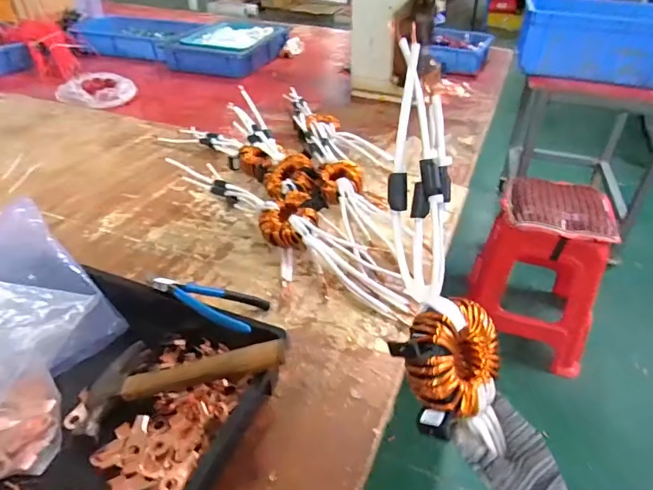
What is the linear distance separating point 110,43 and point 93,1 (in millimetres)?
260

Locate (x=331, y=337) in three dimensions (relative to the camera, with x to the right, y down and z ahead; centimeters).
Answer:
(0.7, 11.6, 55.4)

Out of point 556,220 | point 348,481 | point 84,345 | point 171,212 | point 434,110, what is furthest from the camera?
point 556,220

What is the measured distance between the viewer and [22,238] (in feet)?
1.820

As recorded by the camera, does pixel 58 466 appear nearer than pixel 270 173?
Yes

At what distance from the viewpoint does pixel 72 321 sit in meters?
0.503

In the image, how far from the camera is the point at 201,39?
4.899 feet

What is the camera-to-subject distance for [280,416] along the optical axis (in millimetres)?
474

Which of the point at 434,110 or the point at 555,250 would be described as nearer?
the point at 434,110

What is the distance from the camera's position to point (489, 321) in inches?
14.51

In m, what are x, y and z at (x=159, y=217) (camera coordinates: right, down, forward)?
(-0.275, -0.046, 0.754)

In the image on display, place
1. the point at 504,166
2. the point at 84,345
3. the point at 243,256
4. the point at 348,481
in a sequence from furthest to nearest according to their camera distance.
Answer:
1. the point at 504,166
2. the point at 243,256
3. the point at 84,345
4. the point at 348,481

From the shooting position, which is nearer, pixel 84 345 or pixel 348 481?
pixel 348 481

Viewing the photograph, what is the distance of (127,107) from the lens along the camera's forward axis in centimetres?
114.9

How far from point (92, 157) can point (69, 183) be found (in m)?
0.090

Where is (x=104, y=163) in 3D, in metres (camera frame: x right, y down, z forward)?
(-0.434, -0.161, 0.904)

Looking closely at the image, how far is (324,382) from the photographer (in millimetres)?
504

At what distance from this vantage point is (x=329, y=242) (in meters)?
0.666

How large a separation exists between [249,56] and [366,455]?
1.253 m

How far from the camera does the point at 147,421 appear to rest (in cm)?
45.7

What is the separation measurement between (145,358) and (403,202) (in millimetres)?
352

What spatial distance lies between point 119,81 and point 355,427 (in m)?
1.093

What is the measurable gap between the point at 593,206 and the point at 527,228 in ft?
0.618
